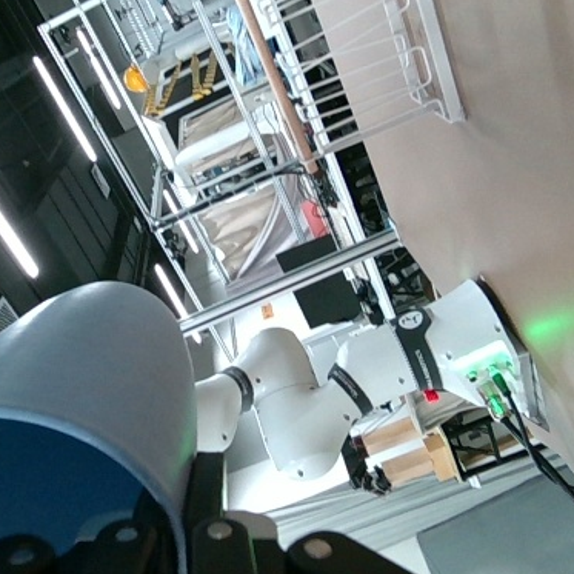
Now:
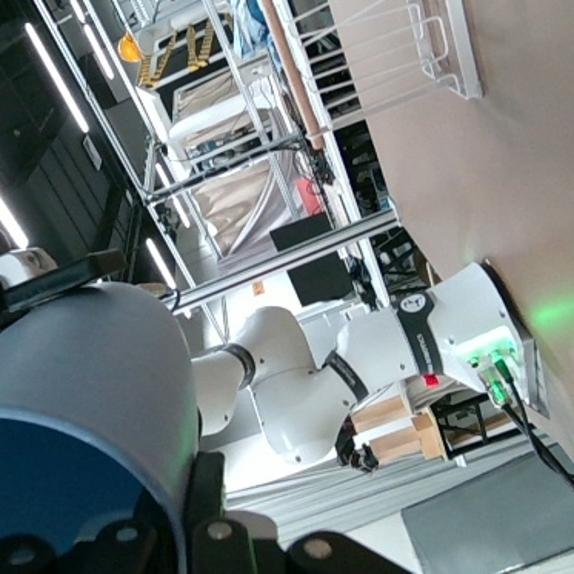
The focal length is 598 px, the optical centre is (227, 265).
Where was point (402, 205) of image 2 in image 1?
[402, 225]
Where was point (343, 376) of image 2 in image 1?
[346, 388]
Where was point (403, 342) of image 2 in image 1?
[402, 357]
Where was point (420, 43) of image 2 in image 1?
[407, 71]
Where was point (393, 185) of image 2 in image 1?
[392, 205]
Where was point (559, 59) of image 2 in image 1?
[528, 84]
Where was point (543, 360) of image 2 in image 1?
[540, 374]
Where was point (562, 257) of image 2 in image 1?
[547, 271]
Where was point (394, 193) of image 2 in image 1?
[394, 213]
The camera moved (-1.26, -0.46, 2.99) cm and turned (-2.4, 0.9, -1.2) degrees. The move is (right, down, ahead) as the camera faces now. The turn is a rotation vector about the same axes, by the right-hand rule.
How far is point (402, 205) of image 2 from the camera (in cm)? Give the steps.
Same point in image 1: (402, 225)
Lens distortion: small
Corrected for the turn = (402, 225) rotated by (2.4, -0.9, 1.2) degrees = (394, 204)
Disparity in x = 394 - 402 = -8 px, too small to triangulate
Depth ≈ 148.1 cm
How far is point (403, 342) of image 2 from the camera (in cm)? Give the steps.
Same point in image 1: (402, 357)
Lens distortion: small
Corrected for the turn = (402, 357) rotated by (2.4, -0.9, 1.2) degrees = (389, 335)
Disparity in x = 389 - 403 = -14 px
Pixels from centre = 389 - 227 = 162 px
Depth = (focal length × move right - pixels from centre × move ahead) / disparity = (598 × (-1.26) - 162 × 2.99) / (-14) = (-753.48 - 484.38) / (-14) = -1237.86 / (-14) = 88.4 cm
